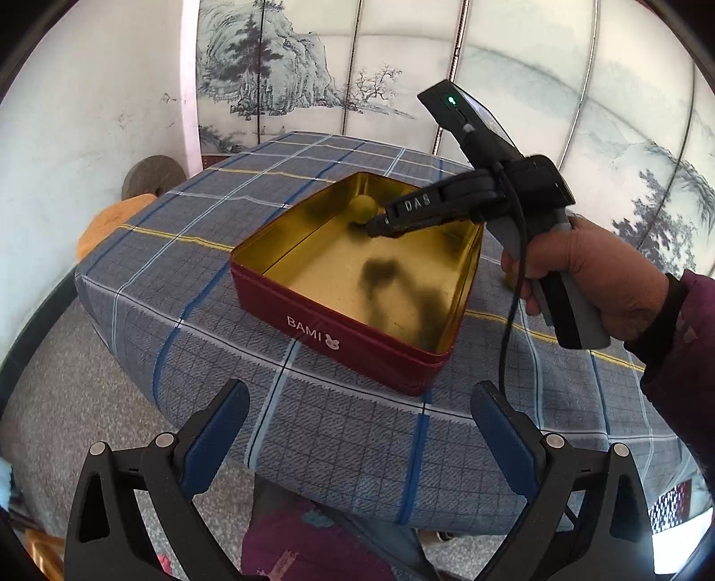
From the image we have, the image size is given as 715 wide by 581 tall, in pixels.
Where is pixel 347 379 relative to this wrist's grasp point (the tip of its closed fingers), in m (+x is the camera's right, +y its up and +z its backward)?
(-0.008, -0.020, -0.061)

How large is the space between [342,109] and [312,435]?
1.34 meters

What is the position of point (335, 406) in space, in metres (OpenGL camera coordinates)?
(-0.015, -0.070, -0.176)

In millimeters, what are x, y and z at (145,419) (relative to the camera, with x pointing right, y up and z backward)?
(-739, -403, -673)

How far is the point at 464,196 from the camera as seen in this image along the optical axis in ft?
0.47

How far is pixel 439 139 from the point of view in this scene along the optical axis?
0.88m

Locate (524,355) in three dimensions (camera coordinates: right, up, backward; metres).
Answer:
(0.155, -0.049, -0.220)

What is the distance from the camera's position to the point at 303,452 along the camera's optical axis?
152 millimetres

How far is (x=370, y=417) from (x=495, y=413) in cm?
10.6

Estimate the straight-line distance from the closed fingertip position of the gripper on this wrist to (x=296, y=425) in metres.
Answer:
0.07

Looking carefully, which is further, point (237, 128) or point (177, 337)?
point (237, 128)

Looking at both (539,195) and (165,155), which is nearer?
(539,195)

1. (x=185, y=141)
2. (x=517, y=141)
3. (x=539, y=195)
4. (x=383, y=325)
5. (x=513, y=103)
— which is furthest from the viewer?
(x=185, y=141)

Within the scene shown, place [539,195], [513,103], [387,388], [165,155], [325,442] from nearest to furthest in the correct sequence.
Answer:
[539,195] → [325,442] → [387,388] → [513,103] → [165,155]

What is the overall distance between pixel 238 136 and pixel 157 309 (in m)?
1.53

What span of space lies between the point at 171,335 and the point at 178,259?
109mm

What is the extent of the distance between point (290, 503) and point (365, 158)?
0.60 meters

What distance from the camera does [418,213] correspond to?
17.0 centimetres

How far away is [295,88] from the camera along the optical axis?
1.02 meters

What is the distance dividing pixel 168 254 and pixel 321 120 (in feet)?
3.94

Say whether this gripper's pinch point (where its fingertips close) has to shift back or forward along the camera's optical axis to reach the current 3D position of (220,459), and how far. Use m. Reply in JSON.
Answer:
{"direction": "back", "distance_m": 0.057}

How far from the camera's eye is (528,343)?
0.23 meters

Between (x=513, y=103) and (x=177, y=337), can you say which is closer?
(x=177, y=337)

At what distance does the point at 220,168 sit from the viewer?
1.470ft

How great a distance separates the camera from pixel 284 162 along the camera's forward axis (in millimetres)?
478

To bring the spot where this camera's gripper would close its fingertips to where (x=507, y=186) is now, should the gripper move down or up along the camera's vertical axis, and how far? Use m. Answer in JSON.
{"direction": "up", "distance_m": 0.101}

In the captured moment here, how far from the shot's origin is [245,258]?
21.3 cm
